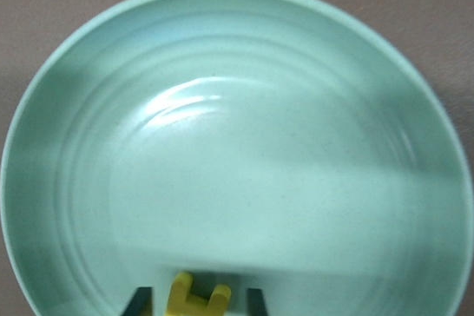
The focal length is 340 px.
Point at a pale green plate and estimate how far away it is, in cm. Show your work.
Pixel: (235, 143)
Edges: (1, 205), (466, 165)
Apparent size = √((466 − 1)² + (205 − 165)²) = 467 px
True size ≈ 19.1 cm
Depth = focal length × true size ÷ apparent size = 340 × 19.1 ÷ 467 = 13.9 cm
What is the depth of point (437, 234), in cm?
13.2
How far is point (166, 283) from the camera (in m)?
0.178
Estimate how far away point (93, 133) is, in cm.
16.0
